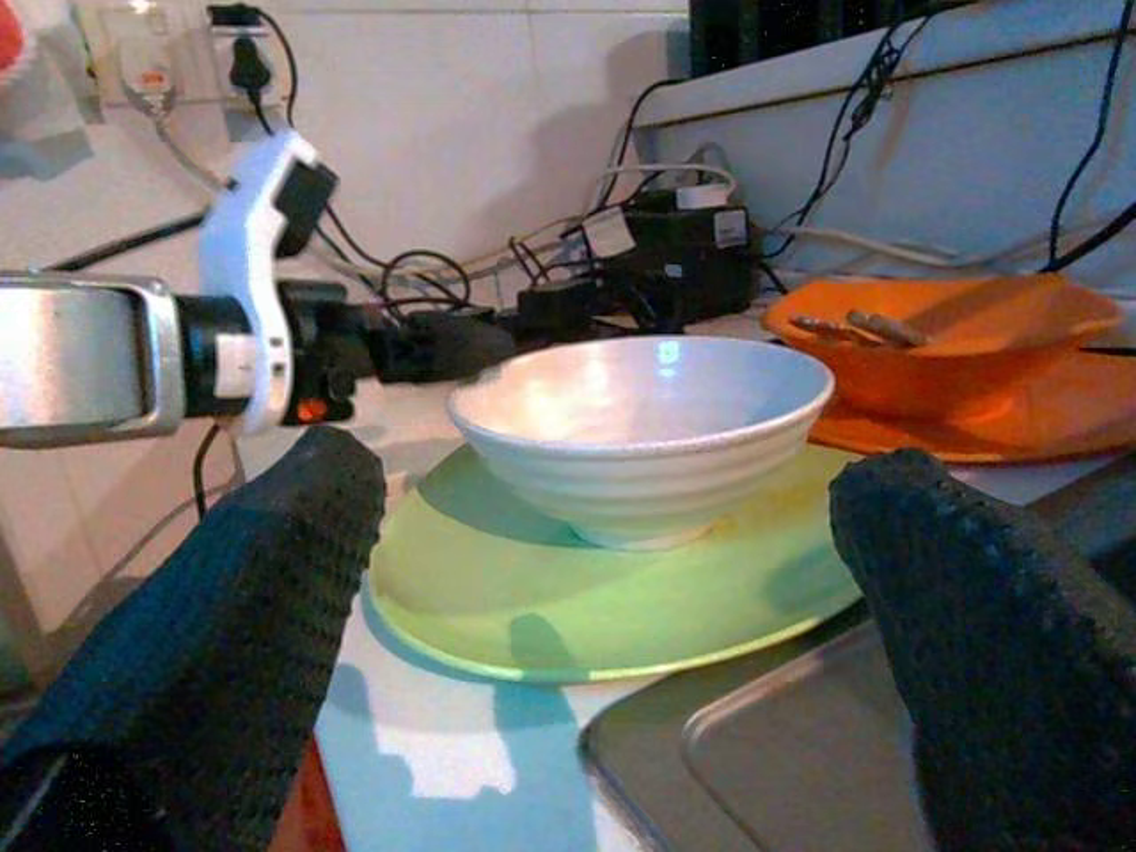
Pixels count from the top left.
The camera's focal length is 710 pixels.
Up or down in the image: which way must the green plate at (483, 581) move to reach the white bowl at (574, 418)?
up

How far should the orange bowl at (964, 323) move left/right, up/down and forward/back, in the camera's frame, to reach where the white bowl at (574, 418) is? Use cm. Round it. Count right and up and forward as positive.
(-25, -6, -9)

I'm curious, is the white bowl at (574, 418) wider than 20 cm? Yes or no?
no

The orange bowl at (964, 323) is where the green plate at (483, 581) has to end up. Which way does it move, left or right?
right

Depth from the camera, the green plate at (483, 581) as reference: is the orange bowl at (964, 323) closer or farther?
farther

